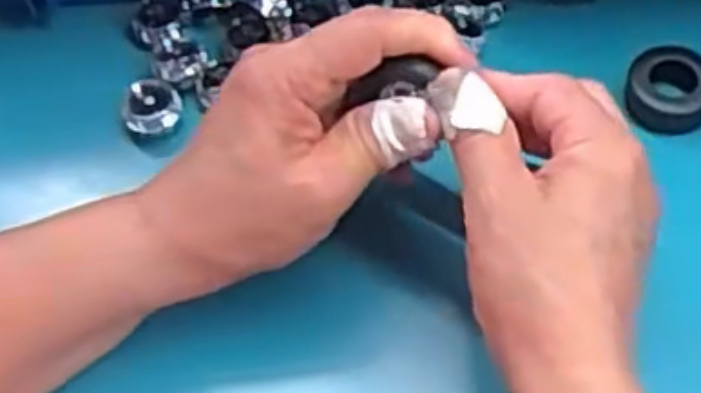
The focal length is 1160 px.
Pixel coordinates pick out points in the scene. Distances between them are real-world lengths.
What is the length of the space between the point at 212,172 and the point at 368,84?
0.066 m

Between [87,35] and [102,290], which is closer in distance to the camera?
[102,290]

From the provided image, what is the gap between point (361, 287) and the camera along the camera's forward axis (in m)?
0.477

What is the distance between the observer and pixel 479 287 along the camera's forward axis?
380mm

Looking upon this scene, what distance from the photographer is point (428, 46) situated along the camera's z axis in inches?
16.55

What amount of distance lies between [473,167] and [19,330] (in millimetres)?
179

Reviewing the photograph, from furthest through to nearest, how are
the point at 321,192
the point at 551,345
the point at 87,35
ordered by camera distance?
the point at 87,35 > the point at 321,192 > the point at 551,345

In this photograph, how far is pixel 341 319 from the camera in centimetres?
47.3

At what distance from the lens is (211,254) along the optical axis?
0.423 meters

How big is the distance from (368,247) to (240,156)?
88 mm

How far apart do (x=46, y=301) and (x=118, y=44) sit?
0.186m

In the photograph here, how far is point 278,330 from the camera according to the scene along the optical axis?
0.474m

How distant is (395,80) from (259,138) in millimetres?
54

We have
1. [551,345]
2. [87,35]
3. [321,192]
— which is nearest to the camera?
[551,345]

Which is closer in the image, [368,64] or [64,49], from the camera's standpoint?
[368,64]

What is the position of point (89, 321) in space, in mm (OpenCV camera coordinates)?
(-97, 47, 437)

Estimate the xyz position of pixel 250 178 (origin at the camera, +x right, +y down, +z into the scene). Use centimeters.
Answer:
(-3.6, -0.6, 41.5)

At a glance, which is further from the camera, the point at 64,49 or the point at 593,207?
the point at 64,49

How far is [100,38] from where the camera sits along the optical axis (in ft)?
1.899

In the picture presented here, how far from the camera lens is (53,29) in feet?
1.908

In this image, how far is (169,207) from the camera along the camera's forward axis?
16.84 inches

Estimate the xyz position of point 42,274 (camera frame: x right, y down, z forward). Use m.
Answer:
(-0.113, 0.029, 0.430)

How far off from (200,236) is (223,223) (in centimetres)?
1.1
